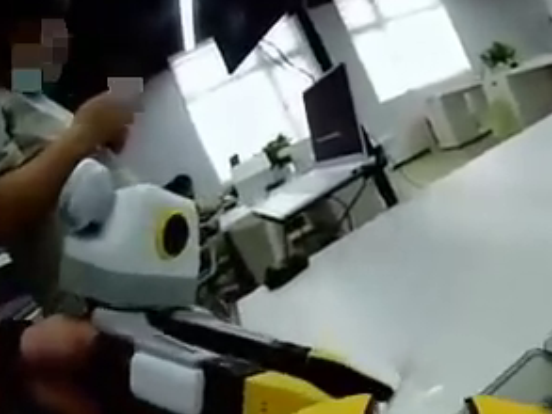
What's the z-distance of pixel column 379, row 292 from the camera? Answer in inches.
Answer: approx. 20.4 in
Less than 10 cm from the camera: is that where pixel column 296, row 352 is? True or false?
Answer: false
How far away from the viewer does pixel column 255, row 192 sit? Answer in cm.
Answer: approx. 299.9 cm
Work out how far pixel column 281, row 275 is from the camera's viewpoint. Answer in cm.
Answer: approx. 77.6 cm
